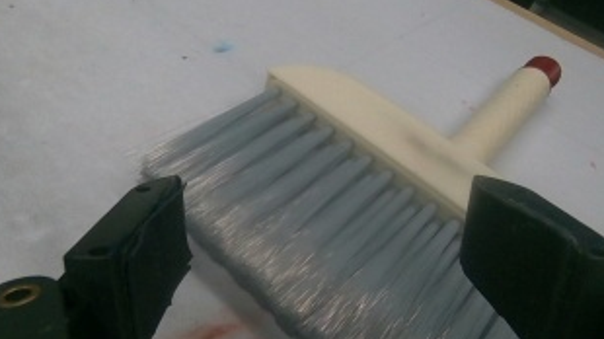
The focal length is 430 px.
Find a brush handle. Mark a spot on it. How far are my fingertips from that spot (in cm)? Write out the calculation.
Where the fingertips would meet: pixel (325, 215), depth ≈ 11.2 cm
Brush handle: pixel (480, 139), depth ≈ 19.0 cm
Forward = object depth - fingertip depth = 19.0 - 11.2 = 7.8 cm
Right of the fingertips ≈ 7.6 cm
Down from the fingertips ≈ -3.0 cm
Total distance = √(forward² + right² + down²) = √(7.8² + 7.6² + (-3.0)²) = 11.3 cm
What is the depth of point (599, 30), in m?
1.344
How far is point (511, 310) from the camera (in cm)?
8.3
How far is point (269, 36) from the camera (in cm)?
23.9
